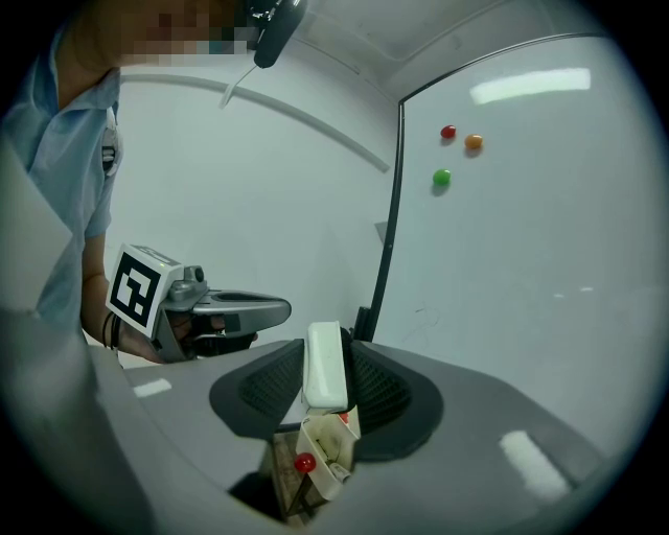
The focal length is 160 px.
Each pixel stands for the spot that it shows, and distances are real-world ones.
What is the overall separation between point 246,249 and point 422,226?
2.435ft

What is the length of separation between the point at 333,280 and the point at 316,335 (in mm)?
827

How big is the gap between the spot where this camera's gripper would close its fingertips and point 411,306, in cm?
15.4

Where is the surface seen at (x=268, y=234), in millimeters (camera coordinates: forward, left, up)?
(755, 330, 156)

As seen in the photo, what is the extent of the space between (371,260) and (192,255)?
1030mm

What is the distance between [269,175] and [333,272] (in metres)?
0.656

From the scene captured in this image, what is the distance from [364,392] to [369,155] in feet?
4.344

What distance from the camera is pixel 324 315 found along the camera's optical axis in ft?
2.975

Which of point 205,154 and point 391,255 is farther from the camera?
point 205,154

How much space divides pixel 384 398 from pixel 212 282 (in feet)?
2.680

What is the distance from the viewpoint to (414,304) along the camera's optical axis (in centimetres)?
20.4

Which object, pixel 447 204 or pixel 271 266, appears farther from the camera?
pixel 271 266

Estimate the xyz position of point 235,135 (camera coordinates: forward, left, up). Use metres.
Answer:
(0.638, 0.538, 0.717)

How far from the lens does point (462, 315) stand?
148 mm

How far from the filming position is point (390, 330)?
22.4 cm

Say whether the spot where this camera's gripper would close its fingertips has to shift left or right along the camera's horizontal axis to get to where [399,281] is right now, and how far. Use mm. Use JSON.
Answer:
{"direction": "right", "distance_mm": 109}

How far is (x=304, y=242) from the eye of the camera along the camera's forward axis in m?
0.846

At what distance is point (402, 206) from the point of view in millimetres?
256

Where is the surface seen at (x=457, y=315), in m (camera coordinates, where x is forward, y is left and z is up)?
(0.153, -0.145, -0.058)

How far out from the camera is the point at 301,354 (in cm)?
10.2

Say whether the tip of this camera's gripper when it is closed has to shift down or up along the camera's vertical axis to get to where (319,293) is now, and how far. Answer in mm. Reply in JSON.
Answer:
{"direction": "down", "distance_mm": 105}

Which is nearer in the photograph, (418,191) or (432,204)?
(432,204)

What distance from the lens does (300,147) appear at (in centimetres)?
81.6

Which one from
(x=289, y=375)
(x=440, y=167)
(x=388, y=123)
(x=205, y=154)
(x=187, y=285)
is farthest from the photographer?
(x=388, y=123)

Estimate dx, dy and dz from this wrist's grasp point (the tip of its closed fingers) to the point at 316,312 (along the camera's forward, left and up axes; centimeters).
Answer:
(77.5, 9.3, -22.0)

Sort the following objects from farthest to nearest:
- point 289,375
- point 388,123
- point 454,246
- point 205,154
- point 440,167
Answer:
1. point 388,123
2. point 205,154
3. point 440,167
4. point 454,246
5. point 289,375

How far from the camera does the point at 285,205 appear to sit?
792 millimetres
